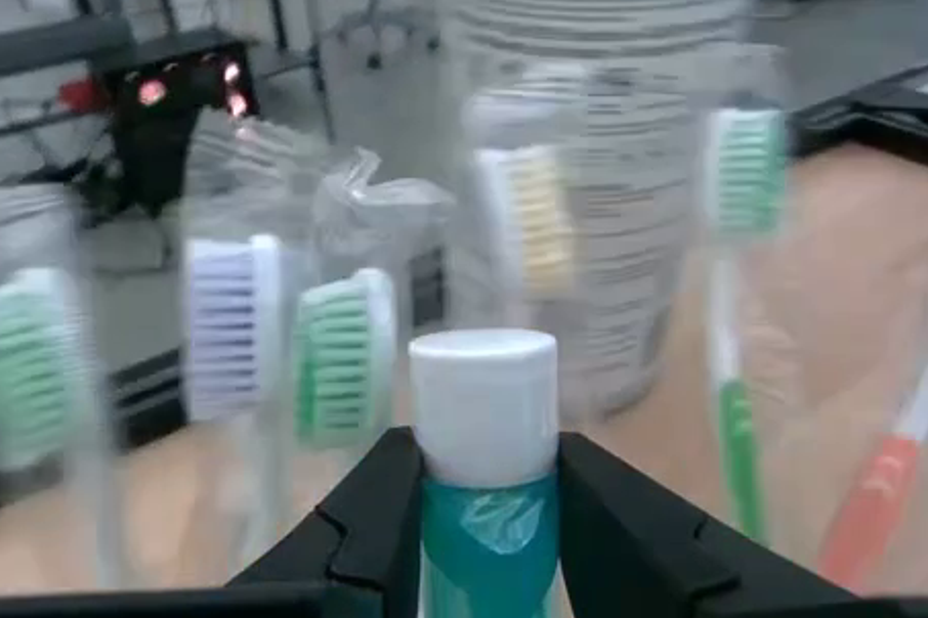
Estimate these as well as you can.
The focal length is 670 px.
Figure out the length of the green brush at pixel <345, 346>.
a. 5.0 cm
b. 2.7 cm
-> b
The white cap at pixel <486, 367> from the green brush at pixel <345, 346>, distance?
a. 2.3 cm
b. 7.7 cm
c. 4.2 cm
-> a
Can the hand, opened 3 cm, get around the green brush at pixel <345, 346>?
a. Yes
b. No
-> a
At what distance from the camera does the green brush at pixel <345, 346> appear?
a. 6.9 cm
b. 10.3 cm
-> b
